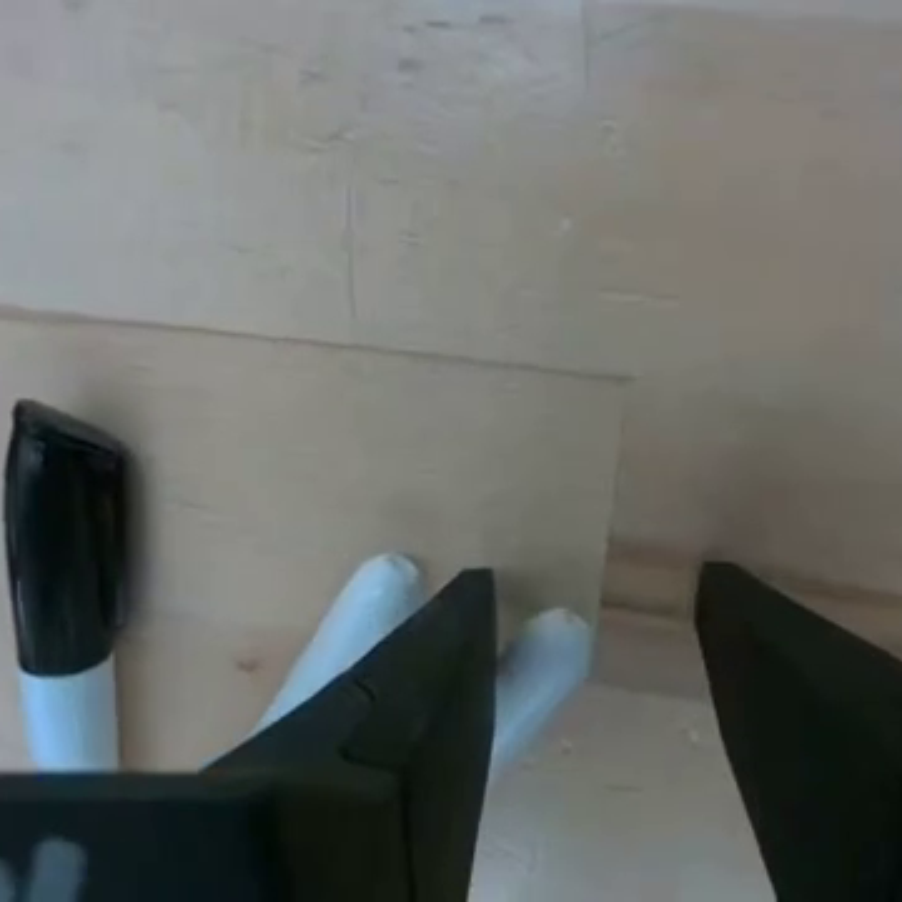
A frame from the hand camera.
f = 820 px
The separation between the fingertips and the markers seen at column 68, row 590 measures 7.4 centimeters.
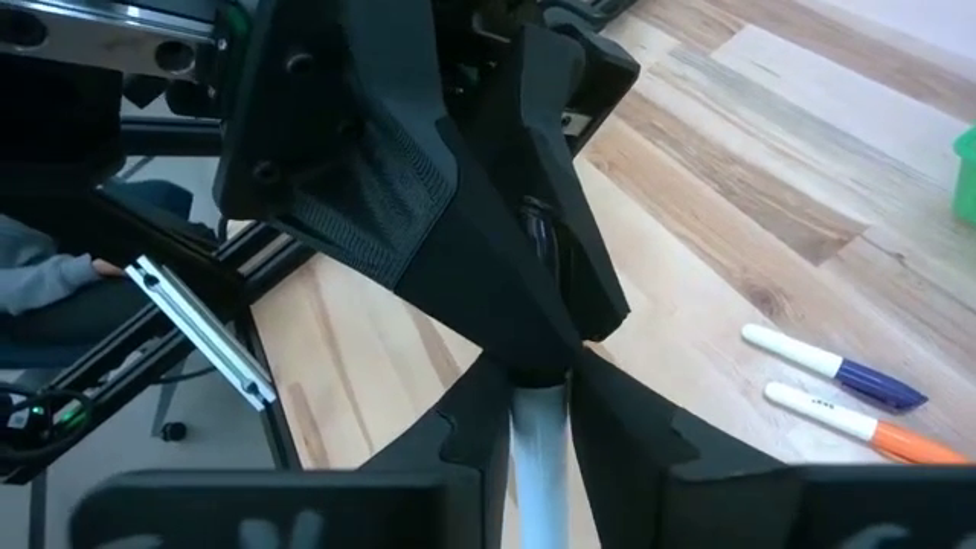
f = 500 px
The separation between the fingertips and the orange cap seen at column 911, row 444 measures 24.2 centimeters.
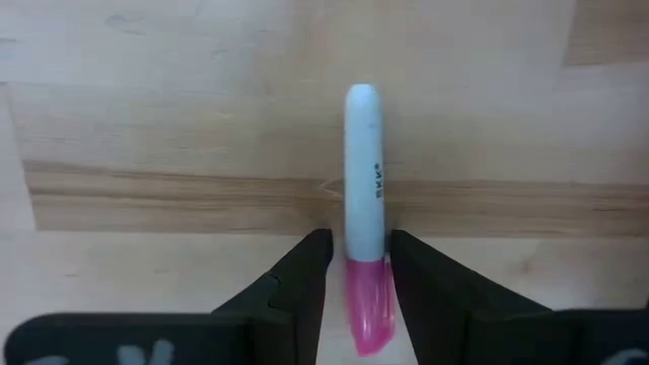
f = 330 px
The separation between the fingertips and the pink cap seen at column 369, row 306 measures 2.1 centimeters.
